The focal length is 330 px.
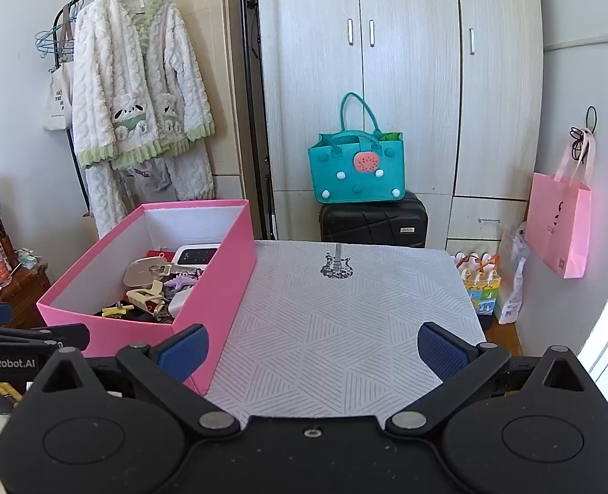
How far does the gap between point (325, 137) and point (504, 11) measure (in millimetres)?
871

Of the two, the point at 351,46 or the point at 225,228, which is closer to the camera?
the point at 225,228

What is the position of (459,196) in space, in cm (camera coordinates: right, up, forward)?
(61.3, 20.5, 117.1)

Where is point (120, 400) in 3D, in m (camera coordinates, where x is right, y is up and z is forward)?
(-0.040, -0.033, 0.057)

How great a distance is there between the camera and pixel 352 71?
39.82 inches

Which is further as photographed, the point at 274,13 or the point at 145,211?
the point at 274,13

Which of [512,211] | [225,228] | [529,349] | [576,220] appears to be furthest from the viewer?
[512,211]

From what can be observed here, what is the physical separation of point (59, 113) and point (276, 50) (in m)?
0.983

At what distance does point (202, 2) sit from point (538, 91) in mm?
1396

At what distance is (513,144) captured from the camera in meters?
1.026

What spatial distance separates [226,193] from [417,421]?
1.478m

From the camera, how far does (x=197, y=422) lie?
0.178ft

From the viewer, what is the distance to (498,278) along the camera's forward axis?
1.170 metres

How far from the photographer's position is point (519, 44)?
0.829 meters

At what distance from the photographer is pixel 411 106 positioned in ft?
3.411

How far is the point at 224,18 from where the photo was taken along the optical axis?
1058 mm

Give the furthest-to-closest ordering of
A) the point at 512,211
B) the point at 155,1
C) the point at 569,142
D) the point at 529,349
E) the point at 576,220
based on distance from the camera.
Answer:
the point at 512,211 → the point at 529,349 → the point at 155,1 → the point at 569,142 → the point at 576,220

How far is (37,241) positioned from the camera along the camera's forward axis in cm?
114.5

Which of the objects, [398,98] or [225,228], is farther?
[398,98]

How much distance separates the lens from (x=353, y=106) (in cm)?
106.8

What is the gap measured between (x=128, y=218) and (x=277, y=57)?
85.7cm

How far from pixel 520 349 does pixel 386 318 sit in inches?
43.63

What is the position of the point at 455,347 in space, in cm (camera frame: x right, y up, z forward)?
(5.0, -3.3, 9.5)
